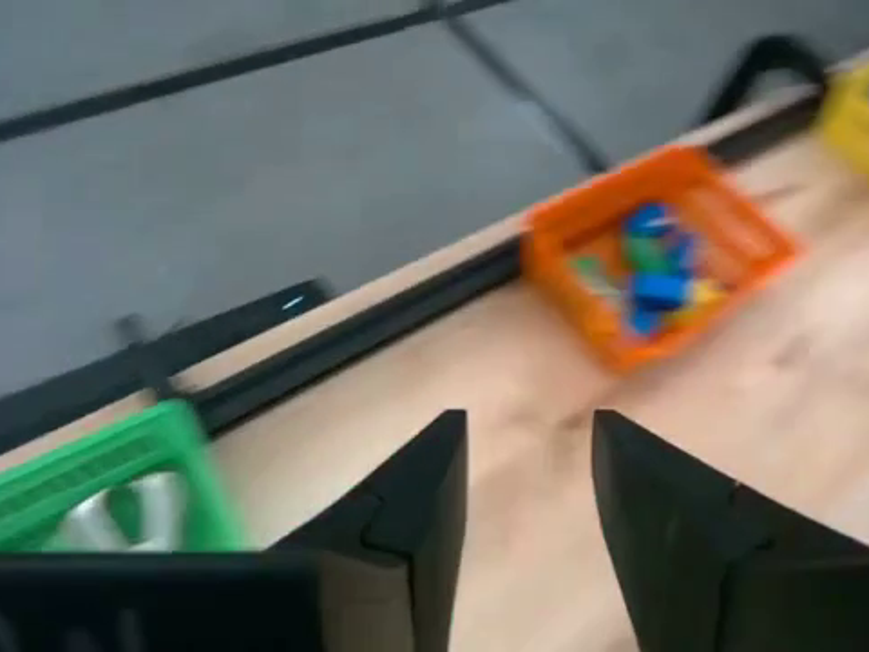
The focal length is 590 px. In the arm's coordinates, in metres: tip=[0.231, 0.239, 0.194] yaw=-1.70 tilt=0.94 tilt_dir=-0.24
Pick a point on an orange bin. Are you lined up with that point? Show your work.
Orange bin: pixel (667, 254)
Where the gripper would land if it went straight down: (440, 609)
Gap right in the picture ≈ 0.149 m
Gap up in the picture ≈ 0.227 m
Picture right, in the arm's axes = (cos(yaw), sin(yaw)) = (cos(-1.70), sin(-1.70)) = (-0.129, -0.992)
Picture up, in the arm's axes = (-sin(yaw), cos(yaw)) = (0.992, -0.129)
Move = gap right · picture right + gap up · picture up = 0.149 · (-0.129, -0.992) + 0.227 · (0.992, -0.129) = (0.206, -0.177) m
New position = tip + move = (0.231, 0.239) + (0.206, -0.177) = (0.437, 0.062) m
Length of the move = √(0.206² + (-0.177)²) = 0.272 m
Lined up (within 0.02 m)? 0.272 ≥ 0.02, so no
